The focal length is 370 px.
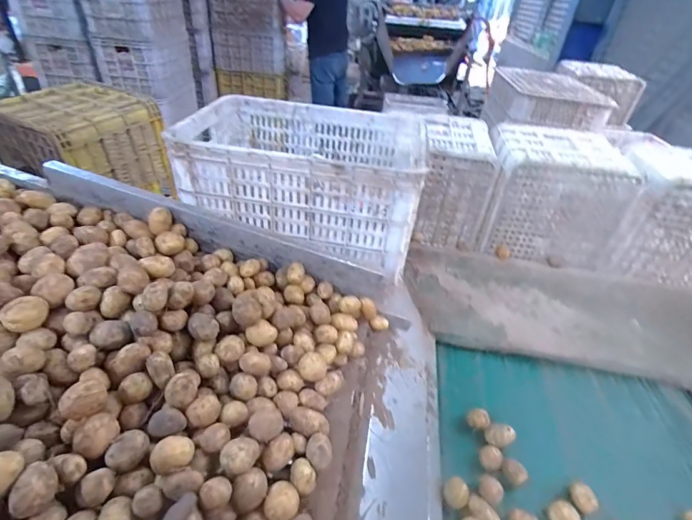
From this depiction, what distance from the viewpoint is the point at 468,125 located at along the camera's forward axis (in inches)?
45.15

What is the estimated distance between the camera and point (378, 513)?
566mm

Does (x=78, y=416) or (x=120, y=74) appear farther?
(x=120, y=74)

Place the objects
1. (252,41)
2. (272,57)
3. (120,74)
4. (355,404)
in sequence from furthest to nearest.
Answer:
(272,57), (252,41), (120,74), (355,404)

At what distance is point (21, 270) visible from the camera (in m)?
0.597

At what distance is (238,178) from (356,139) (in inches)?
15.26

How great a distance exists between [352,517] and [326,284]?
410mm

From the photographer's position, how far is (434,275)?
1039mm

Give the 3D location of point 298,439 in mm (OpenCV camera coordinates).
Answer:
(-72, 272, 562)

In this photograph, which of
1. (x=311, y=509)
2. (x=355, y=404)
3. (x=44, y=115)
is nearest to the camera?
(x=311, y=509)

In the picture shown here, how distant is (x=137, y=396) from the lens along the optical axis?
0.517 metres

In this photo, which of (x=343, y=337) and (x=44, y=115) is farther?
(x=44, y=115)

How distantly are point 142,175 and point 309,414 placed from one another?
857 millimetres

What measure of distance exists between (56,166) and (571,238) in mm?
1271

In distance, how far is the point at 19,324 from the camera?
51.4 cm

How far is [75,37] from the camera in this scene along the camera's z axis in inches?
63.71

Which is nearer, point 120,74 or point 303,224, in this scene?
point 303,224

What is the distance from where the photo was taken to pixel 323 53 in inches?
100.33

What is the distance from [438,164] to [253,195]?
518mm

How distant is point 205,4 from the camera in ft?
7.524

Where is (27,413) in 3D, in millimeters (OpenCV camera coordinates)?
(-411, 198, 478)

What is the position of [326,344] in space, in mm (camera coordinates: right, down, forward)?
(-35, 157, 688)

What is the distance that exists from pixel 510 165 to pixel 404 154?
28.8 centimetres
